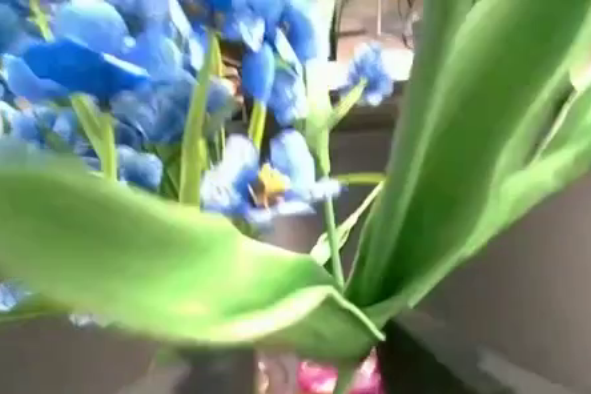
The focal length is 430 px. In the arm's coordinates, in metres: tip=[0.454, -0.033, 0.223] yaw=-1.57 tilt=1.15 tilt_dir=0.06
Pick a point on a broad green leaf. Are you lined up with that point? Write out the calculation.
Broad green leaf: pixel (119, 252)
Spot straight below the gripper: (324, 313)
Gap right in the picture ≈ -0.032 m
Gap up in the picture ≈ -0.016 m, ignoring height (the point only appears above the landing spot because of the viewpoint)
Picture right, in the arm's axes = (cos(yaw), sin(yaw)) = (cos(-1.57), sin(-1.57)) = (0.001, -1.000)
Picture up, in the arm's axes = (-sin(yaw), cos(yaw)) = (1.000, 0.001)
Move = gap right · picture right + gap up · picture up = -0.032 · (0.001, -1.000) + (-0.016) · (1.000, 0.001) = (-0.016, 0.032) m
New position = tip + move = (0.454, -0.033) + (-0.016, 0.032) = (0.438, -0.001) m
Length of the move = √((-0.016)² + 0.032²) = 0.036 m
Lined up (within 0.02 m)? 0.036 ≥ 0.02, so no
